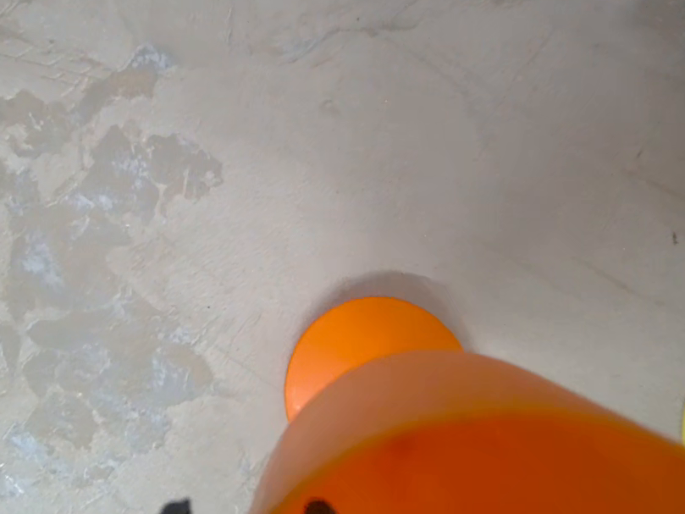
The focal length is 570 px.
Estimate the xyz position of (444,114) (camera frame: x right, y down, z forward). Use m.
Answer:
(0.043, -0.061, 0.265)

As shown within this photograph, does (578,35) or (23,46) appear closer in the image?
(23,46)

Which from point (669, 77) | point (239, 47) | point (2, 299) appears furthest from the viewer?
point (669, 77)

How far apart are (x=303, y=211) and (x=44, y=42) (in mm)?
145

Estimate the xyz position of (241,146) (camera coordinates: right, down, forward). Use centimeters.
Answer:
(-4.7, -4.7, 25.3)

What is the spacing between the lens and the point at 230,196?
25.0 cm

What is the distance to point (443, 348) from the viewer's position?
25.0cm

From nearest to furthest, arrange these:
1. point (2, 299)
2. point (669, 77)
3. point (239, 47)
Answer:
1. point (2, 299)
2. point (239, 47)
3. point (669, 77)

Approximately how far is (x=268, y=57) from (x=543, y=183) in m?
0.13

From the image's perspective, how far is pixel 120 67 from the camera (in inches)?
9.87

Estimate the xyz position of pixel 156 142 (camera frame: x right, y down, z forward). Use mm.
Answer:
(-86, -49, 249)

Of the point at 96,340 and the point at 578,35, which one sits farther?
the point at 578,35

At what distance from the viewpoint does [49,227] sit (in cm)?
23.9

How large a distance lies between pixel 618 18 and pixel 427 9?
8.6 centimetres

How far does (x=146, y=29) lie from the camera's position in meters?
0.25

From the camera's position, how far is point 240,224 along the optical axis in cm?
24.9

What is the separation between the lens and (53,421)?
230mm

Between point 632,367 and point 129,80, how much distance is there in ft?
0.80

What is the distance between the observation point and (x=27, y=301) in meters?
0.23

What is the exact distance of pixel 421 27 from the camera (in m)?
0.27

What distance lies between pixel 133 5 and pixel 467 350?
21.1cm

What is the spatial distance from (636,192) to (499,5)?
9.8 centimetres

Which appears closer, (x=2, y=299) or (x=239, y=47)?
(x=2, y=299)
